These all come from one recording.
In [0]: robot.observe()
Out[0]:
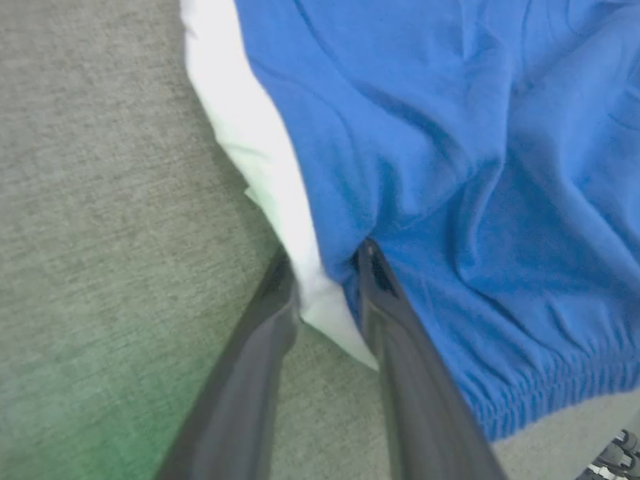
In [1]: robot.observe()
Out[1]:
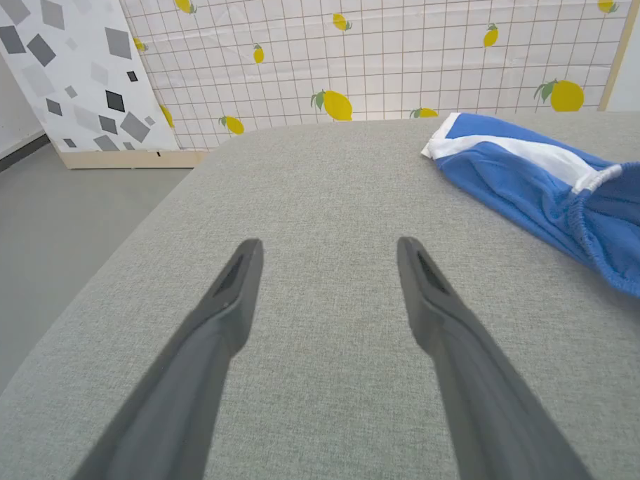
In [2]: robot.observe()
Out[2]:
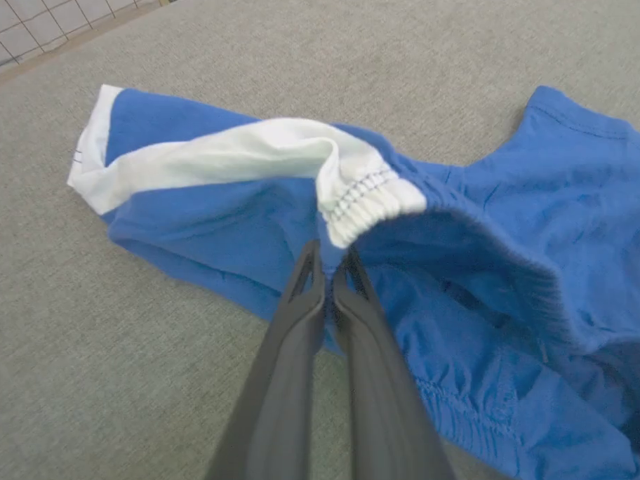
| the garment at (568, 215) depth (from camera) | 18.6cm |
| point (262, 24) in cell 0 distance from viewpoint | 9.5cm |
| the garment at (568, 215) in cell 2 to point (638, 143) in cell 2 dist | 9.2cm |
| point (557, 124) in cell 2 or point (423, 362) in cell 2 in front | point (423, 362) in cell 2 |
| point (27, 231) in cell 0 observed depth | 7.2cm |
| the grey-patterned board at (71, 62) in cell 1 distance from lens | 100.9cm |
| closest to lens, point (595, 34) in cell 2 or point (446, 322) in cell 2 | point (446, 322) in cell 2 |
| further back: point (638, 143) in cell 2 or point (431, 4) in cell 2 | point (431, 4) in cell 2 |
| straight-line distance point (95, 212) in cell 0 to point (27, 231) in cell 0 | 1.4cm |
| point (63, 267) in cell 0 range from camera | 7.5cm |
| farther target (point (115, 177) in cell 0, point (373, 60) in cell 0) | point (373, 60) in cell 0 |
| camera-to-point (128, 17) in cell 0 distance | 8.1cm |
